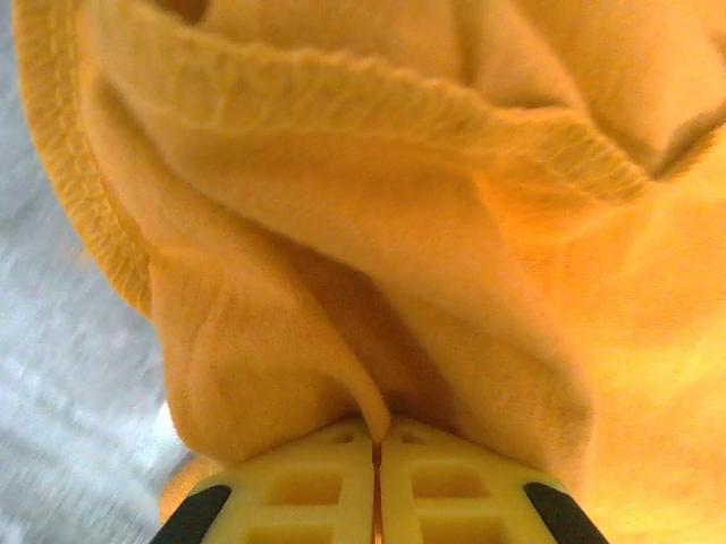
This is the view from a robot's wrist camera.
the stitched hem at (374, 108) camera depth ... 7 centimeters
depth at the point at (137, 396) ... 9 centimeters
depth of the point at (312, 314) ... 7 centimeters
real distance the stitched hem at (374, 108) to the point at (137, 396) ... 7 centimeters
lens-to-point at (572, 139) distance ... 7 centimeters
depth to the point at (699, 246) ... 9 centimeters
